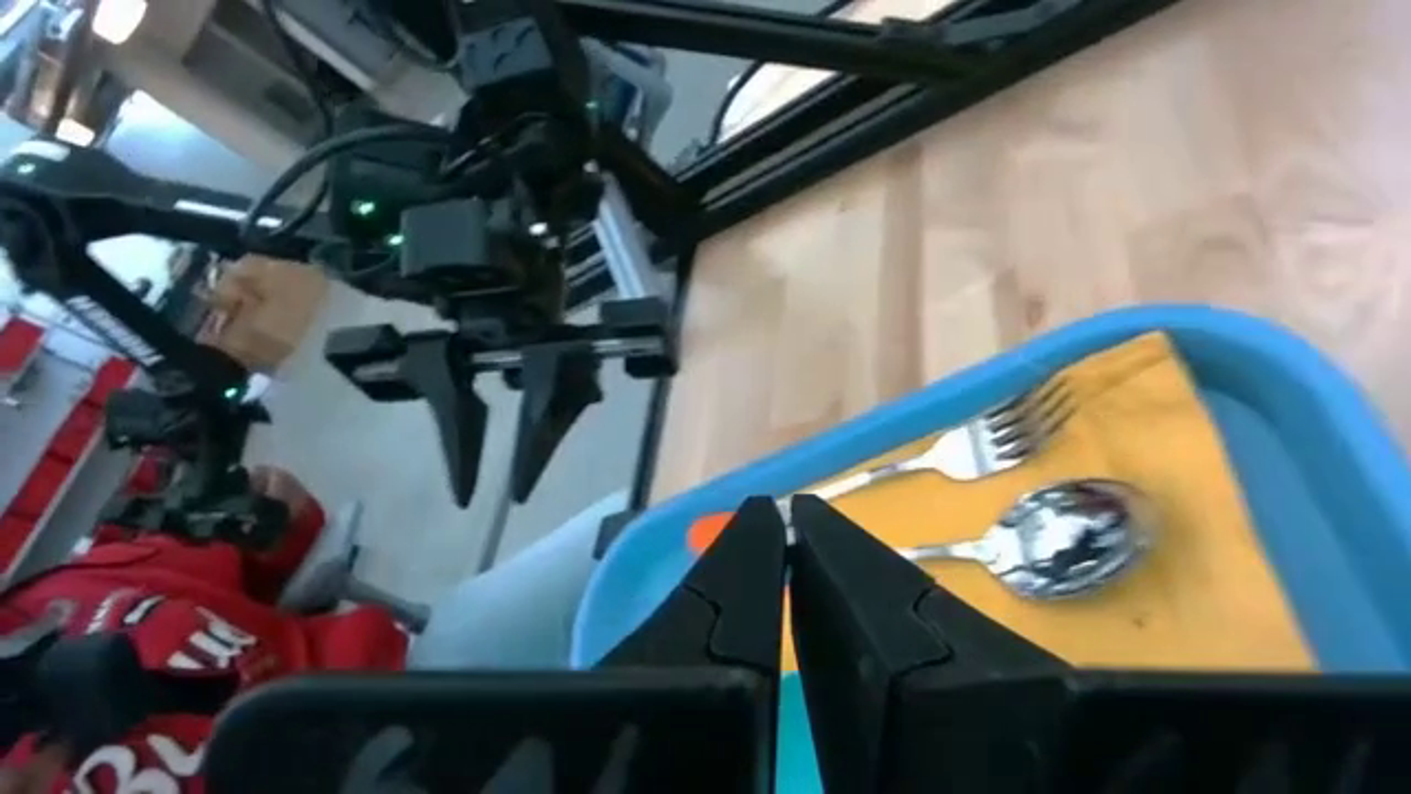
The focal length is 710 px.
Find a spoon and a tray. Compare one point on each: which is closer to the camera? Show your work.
Spoon: at (1065, 541), depth ≈ 23.5 cm
Tray: at (1315, 453), depth ≈ 21.4 cm
Depths: 21.4 < 23.5
Answer: tray
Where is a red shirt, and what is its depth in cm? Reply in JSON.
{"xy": [155, 587], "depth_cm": 89.9}
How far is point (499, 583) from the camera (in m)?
0.819
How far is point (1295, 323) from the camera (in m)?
0.242
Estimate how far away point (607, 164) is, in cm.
48.3
